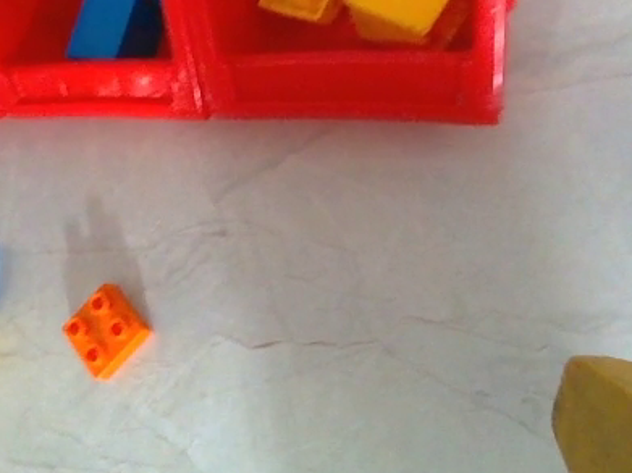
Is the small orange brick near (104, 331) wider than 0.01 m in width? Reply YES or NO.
YES
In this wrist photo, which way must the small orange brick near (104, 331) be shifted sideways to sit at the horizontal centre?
right
